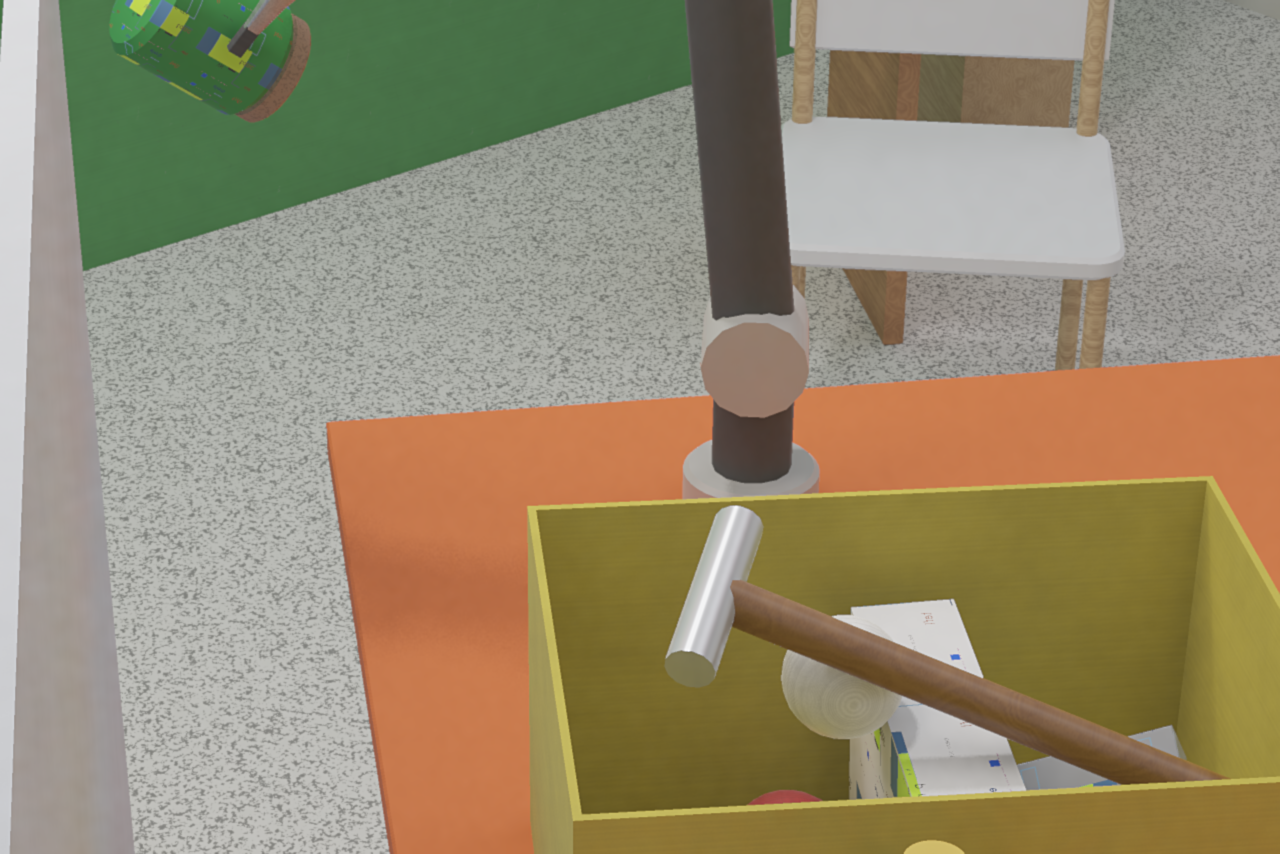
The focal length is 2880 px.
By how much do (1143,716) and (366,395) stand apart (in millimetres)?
2505

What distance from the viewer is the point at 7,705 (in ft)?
3.43

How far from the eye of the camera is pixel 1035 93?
15.557 ft

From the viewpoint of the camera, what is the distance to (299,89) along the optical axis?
182.55 inches

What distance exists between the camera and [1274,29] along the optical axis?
18.011 ft

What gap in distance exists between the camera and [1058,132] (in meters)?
3.85

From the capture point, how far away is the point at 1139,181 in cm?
485.0

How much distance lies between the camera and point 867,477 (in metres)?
2.12

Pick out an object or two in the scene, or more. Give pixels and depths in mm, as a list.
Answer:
- hammer [887,664]: 1500 mm

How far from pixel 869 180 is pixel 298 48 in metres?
1.85

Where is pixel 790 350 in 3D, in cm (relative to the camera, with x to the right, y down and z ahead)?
(10.3, -5.2, 197.2)

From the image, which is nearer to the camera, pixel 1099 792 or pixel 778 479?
pixel 1099 792

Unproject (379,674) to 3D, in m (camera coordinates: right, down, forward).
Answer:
(-0.170, 0.162, 1.882)

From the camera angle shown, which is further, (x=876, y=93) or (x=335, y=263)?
(x=335, y=263)

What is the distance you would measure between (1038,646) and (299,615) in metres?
2.02

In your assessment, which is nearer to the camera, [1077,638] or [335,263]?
[1077,638]

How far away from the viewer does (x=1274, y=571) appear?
79.08 inches

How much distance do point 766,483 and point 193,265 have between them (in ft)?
8.60
